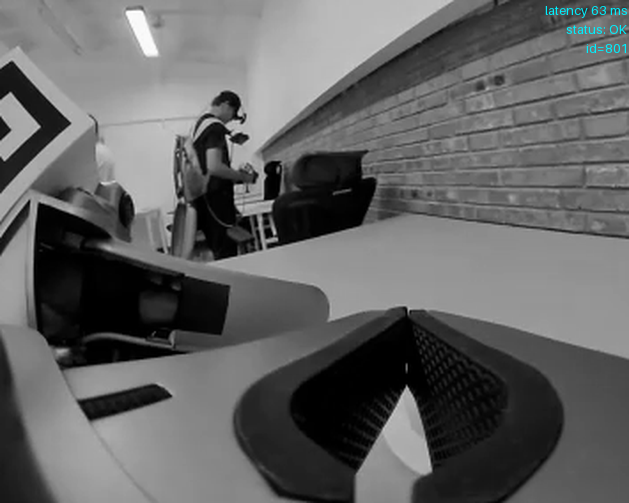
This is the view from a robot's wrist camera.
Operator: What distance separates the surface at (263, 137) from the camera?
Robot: About 3205 millimeters.
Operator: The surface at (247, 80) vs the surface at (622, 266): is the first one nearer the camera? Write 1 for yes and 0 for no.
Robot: 0
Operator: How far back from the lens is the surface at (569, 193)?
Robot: Maybe 422 millimeters.
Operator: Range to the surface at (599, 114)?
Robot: I'd say 290 millimeters.
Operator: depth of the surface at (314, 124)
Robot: It's 1900 millimeters away.
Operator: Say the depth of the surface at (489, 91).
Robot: I'd estimate 531 millimeters.
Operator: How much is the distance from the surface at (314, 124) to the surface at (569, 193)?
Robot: Roughly 1807 millimeters in a straight line.
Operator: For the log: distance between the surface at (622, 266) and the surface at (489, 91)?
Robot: Just about 568 millimeters.
